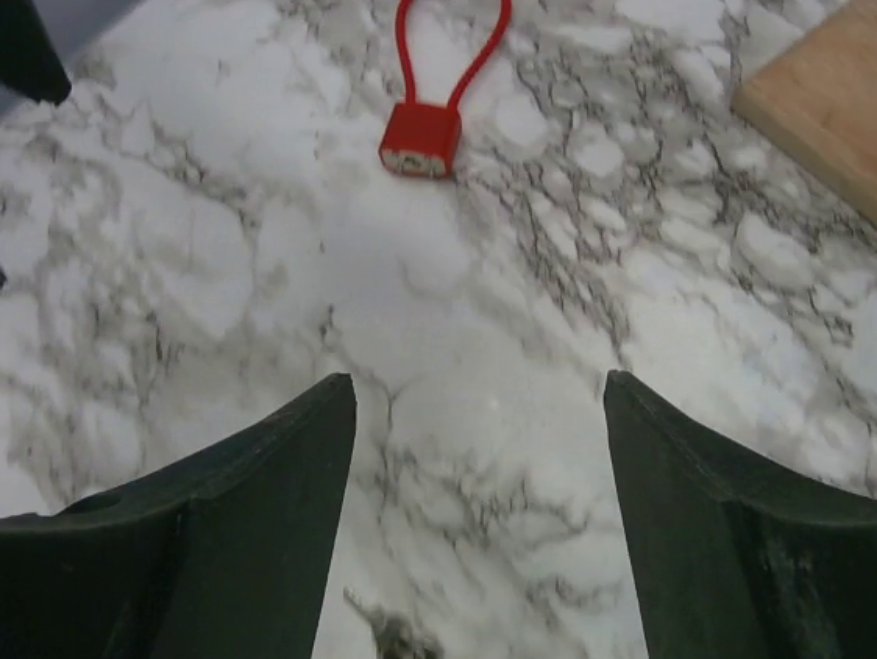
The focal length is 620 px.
The photo places the key at (408, 653) at a depth of 9 in.
Relative to the gripper, the key at (408, 653) is on the left.
Moving straight along its axis, the tool tip reaches the level of the small red block-shaped padlock at (417, 147) after 6 in.
